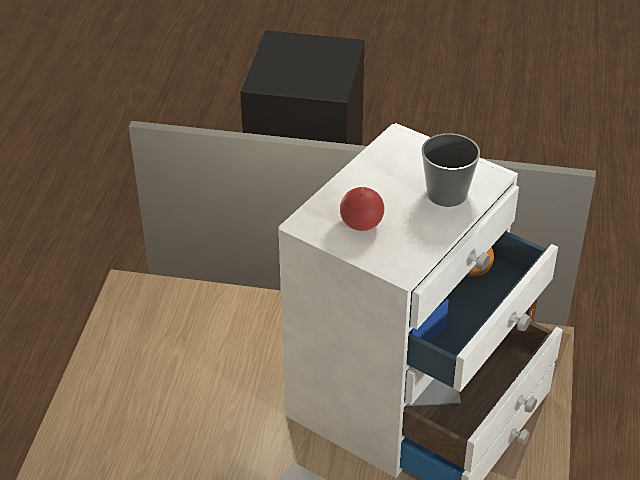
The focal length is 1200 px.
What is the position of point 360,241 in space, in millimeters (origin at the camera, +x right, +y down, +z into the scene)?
(60, 2, 1785)

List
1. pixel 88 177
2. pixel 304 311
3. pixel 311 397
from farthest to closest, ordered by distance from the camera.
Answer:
pixel 88 177, pixel 311 397, pixel 304 311

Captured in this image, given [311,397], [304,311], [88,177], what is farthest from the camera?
[88,177]

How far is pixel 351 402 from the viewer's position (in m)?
1.95

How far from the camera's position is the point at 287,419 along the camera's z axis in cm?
209.7

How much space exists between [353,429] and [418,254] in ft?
1.26

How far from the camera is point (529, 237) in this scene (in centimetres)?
242.9

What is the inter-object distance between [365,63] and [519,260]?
7.175ft

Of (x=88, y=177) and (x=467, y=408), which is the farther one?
(x=88, y=177)

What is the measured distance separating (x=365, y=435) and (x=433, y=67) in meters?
2.27

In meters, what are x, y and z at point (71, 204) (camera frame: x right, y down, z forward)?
(-0.732, -0.105, 3.523)

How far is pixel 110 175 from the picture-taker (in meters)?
3.62

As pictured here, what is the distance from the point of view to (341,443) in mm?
2043

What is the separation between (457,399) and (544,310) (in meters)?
0.63

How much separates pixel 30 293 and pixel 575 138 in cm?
172.6

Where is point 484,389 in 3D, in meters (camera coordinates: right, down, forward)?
(0.277, 0.252, 2.016)

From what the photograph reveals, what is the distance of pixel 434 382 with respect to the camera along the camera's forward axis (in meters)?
2.02

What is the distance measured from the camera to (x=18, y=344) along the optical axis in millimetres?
3110

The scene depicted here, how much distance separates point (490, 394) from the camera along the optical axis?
6.588ft

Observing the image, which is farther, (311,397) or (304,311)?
(311,397)

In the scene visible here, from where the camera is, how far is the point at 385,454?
1.98 metres

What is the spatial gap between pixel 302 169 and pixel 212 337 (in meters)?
0.41
